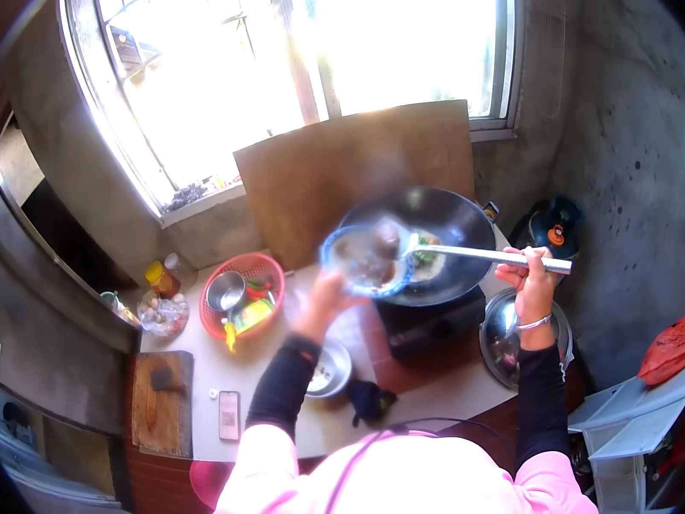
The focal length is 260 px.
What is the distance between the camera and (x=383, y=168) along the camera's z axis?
80.8 centimetres

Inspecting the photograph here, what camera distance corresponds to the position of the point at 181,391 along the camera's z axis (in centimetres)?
66.5

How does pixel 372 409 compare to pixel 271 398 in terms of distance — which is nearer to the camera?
pixel 271 398

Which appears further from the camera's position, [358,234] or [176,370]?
[176,370]

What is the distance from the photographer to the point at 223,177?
2.889 feet

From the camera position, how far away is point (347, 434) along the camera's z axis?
0.573 metres

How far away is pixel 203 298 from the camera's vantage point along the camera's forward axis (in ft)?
2.722

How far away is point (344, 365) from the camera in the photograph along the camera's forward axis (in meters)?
0.653

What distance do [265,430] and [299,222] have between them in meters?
0.663

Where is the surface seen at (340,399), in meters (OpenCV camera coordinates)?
(-0.010, 0.403, 0.668)

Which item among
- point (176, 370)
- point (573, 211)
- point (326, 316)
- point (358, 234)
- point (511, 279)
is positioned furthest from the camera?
point (573, 211)

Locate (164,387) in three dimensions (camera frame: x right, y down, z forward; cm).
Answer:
(-62.7, 44.7, 67.6)

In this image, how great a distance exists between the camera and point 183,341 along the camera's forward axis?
85.1cm

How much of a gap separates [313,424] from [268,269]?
55.4 centimetres

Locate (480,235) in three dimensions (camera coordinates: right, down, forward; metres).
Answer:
(0.349, -0.056, 0.602)

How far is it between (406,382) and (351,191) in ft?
1.957

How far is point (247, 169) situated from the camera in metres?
0.752

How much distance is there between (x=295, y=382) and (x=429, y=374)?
16.60 inches

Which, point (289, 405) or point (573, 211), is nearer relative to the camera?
point (289, 405)

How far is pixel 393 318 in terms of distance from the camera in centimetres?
64.0

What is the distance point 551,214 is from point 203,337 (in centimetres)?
153.5

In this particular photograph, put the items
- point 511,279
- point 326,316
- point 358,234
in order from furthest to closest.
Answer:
point 358,234, point 326,316, point 511,279

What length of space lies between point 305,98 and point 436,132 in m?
0.441
